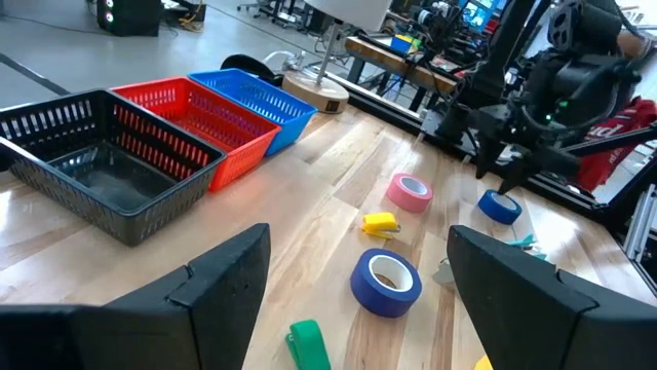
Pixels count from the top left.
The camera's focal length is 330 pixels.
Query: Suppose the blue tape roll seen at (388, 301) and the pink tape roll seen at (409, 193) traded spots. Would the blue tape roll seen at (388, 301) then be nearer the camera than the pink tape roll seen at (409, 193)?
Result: No
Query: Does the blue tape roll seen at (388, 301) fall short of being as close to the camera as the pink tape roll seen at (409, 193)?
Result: No
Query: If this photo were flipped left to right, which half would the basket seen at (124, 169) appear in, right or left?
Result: Right
